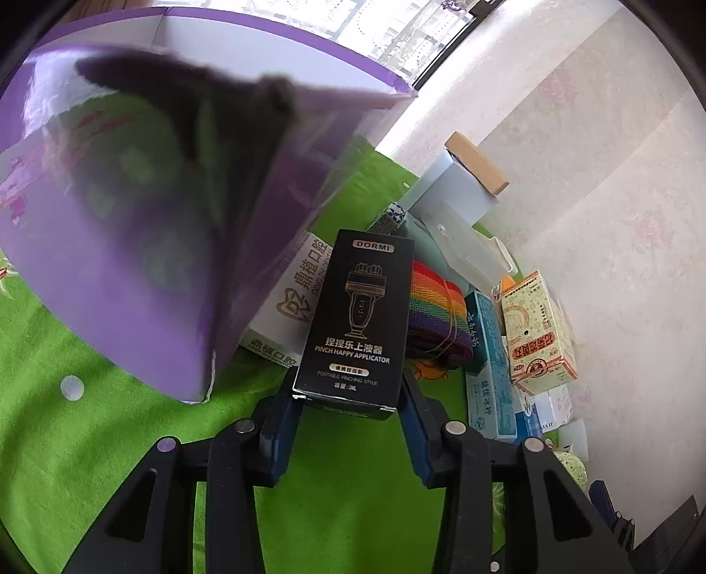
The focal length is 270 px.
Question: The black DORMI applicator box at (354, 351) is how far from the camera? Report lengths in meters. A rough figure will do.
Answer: Roughly 0.10 m from the viewpoint.

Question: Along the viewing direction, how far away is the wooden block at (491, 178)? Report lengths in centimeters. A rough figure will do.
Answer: Approximately 20 cm.

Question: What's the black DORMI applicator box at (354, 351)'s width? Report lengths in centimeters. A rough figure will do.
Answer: That'd be about 4 cm.

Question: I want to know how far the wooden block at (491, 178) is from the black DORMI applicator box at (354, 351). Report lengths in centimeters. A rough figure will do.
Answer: Around 21 cm, point to point.

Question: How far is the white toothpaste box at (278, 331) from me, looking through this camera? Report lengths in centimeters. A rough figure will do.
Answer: It's roughly 12 cm from the lens.

